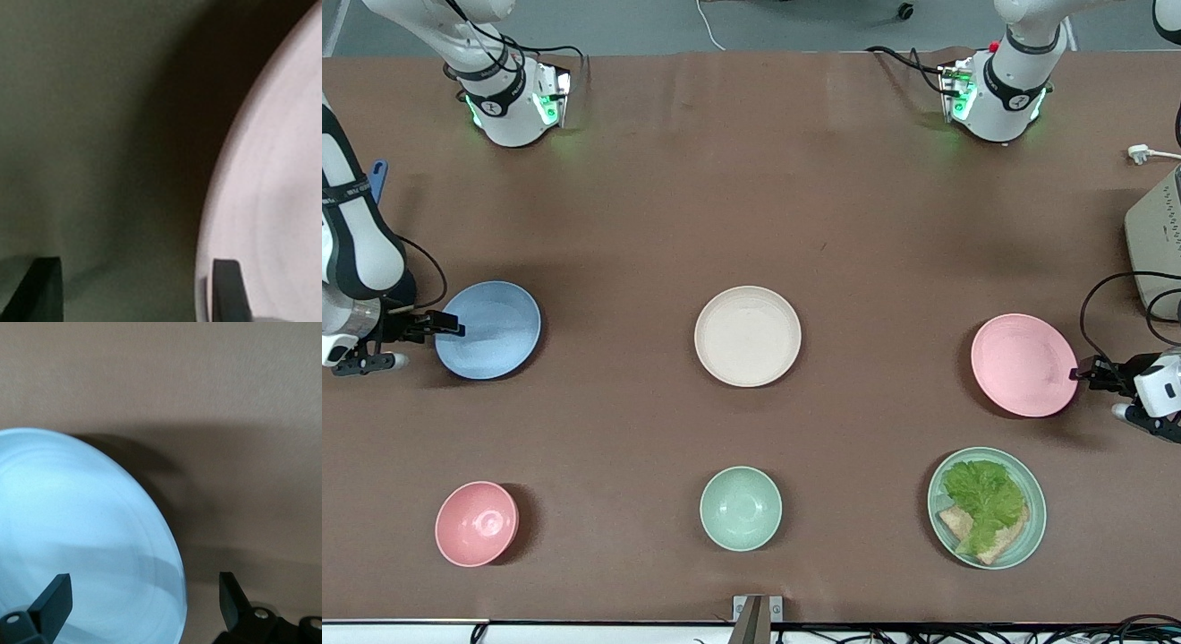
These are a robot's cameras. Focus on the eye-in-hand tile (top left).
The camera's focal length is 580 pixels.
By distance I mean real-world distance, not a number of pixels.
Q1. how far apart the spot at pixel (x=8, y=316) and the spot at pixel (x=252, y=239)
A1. 0.071 metres.

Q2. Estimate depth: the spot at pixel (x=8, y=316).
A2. 0.133 metres.

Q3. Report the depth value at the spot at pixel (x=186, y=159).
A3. 0.164 metres.

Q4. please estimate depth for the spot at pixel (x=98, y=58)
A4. 0.147 metres.

